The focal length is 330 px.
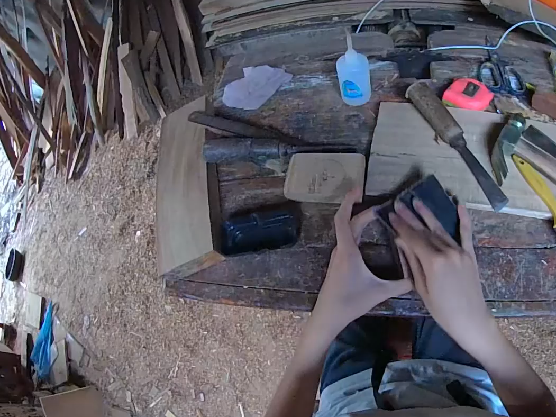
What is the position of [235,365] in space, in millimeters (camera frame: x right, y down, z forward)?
(-210, 644, 1252)

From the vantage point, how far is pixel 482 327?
0.869 ft

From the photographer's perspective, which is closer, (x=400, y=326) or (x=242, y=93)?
(x=242, y=93)

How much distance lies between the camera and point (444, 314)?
10.91 inches

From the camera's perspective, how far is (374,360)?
0.532 metres

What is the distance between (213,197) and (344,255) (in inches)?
8.83

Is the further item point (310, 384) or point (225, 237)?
point (225, 237)

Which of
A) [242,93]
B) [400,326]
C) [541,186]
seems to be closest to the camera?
[541,186]

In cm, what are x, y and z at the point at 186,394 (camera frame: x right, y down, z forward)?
(-47.1, 80.1, 126.3)

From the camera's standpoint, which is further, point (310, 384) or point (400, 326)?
point (400, 326)

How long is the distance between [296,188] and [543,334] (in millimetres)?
1216

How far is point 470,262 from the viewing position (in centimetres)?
28.6

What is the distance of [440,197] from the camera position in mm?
349

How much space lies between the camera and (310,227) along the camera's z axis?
42.9 centimetres

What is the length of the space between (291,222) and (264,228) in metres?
0.038

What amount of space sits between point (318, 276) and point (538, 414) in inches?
13.73

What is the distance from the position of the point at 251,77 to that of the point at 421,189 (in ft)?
1.208

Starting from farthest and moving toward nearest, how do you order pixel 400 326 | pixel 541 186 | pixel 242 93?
1. pixel 400 326
2. pixel 242 93
3. pixel 541 186

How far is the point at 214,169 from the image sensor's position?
0.513 m

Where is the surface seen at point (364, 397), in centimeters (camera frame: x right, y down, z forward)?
(13.1, 31.6, 46.3)

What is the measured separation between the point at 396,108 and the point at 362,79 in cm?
6.9

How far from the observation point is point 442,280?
279 mm

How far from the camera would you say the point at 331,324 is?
340 mm
